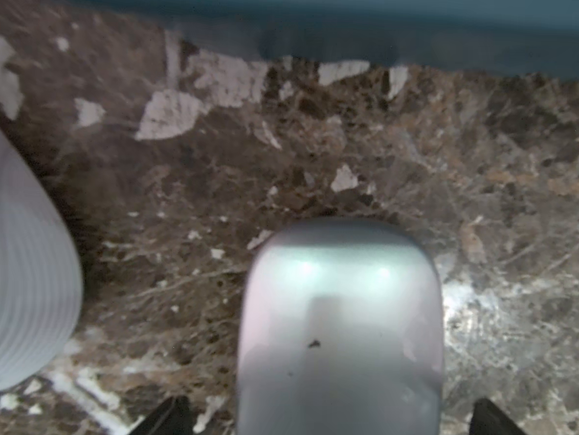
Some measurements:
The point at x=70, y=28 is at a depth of 9.4 cm.
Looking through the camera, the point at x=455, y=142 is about 9.2 cm away.
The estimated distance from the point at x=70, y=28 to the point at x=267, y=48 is 5.1 cm.
